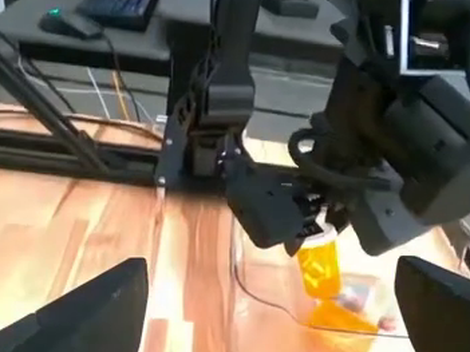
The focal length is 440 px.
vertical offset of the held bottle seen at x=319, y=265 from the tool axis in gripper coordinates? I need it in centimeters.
Move 14.7 centimeters down.

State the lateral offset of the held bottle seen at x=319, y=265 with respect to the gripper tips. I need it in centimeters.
My estimate is 6.6 centimeters to the right.

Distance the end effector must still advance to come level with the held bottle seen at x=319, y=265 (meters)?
Approximately 0.265 meters.

